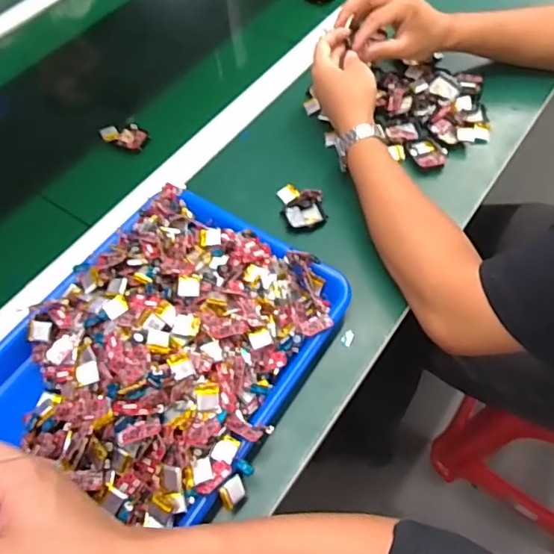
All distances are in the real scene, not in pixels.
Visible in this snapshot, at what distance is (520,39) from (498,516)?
0.882 metres

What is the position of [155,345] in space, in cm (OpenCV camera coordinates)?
(-10.4, 5.8, 44.3)

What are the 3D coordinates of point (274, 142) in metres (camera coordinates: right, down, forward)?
(-0.003, -0.169, 0.652)

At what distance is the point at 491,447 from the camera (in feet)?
3.061

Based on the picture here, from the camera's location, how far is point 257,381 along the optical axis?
46.4 cm

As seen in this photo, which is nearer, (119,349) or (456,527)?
(119,349)

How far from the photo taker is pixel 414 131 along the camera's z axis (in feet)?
2.079

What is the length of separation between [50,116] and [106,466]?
103.3 cm

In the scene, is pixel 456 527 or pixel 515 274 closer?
pixel 515 274

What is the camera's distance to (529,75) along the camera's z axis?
0.695 m

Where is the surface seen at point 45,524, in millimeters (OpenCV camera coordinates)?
(-136, 145, 305)

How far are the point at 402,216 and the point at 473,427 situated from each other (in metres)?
0.627

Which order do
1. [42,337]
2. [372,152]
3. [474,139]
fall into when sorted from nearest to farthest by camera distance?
[42,337]
[372,152]
[474,139]

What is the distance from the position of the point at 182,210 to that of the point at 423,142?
298mm

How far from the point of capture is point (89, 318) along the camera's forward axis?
48.2 centimetres

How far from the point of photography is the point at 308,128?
2.151ft

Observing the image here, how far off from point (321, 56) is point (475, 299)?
332mm

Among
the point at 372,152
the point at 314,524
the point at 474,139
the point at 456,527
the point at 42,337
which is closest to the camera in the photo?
the point at 314,524

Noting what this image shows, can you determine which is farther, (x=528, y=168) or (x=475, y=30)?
(x=528, y=168)

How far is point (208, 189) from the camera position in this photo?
0.606 m

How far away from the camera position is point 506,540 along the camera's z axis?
0.997 meters

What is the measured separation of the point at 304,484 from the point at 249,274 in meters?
0.665

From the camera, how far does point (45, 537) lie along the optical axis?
303mm
